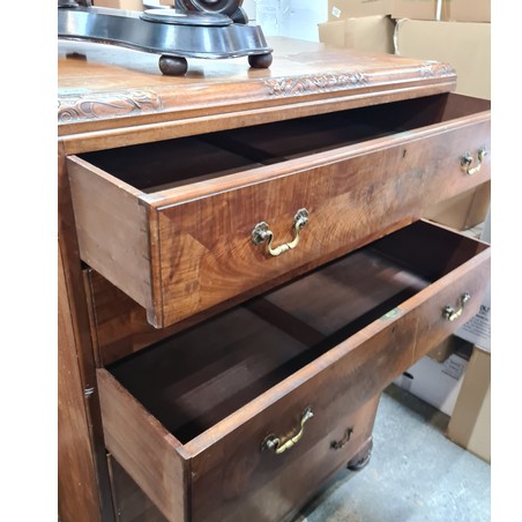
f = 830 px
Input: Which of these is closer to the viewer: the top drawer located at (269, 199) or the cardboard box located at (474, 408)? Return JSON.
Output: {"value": "top drawer"}
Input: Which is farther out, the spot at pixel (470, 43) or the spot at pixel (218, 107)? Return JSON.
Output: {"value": "spot at pixel (470, 43)"}
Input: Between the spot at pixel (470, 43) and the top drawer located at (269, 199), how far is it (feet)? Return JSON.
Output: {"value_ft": 4.3}
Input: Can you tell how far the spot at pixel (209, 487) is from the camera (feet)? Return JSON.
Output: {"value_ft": 4.9}
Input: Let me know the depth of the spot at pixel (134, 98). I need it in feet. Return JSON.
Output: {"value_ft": 4.7}
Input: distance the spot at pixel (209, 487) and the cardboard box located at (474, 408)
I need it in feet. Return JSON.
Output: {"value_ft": 4.5}
